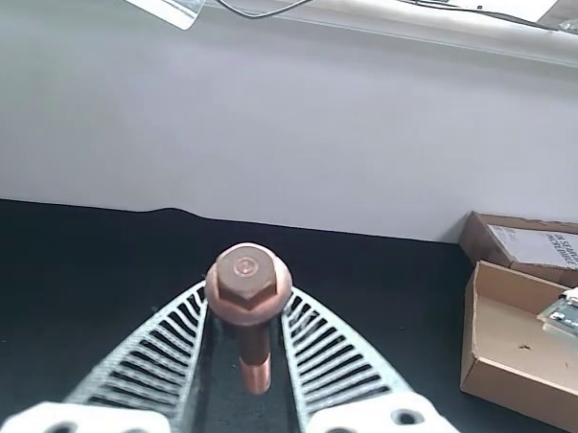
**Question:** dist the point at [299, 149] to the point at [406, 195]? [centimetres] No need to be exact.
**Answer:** My estimate is 18 centimetres.

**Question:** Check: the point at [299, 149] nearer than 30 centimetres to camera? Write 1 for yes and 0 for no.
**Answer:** 0

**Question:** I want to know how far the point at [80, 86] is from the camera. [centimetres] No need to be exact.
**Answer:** Depth: 54 centimetres.

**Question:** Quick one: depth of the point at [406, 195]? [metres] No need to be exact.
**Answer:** Around 0.64 metres.

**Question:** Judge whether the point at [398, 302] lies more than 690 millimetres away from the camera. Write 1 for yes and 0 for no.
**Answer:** 0

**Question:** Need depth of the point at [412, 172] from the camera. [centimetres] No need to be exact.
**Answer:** I'd estimate 63 centimetres.

